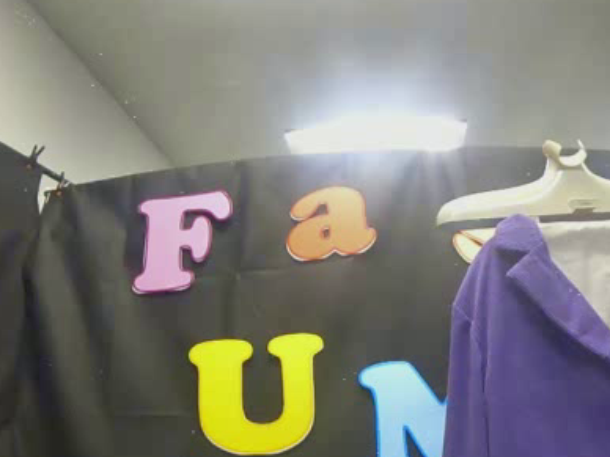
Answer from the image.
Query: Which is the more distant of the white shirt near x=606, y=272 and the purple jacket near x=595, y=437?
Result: The white shirt.
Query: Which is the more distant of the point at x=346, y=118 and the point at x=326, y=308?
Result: The point at x=346, y=118.
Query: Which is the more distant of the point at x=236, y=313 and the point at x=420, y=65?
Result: The point at x=420, y=65.
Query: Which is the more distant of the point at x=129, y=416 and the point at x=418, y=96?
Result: The point at x=418, y=96.
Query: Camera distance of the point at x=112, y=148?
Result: 248 cm.
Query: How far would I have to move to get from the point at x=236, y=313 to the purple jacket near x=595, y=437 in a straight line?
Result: 91 cm.
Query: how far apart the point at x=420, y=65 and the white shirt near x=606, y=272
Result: 244 cm.
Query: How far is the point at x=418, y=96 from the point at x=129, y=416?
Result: 265 cm.
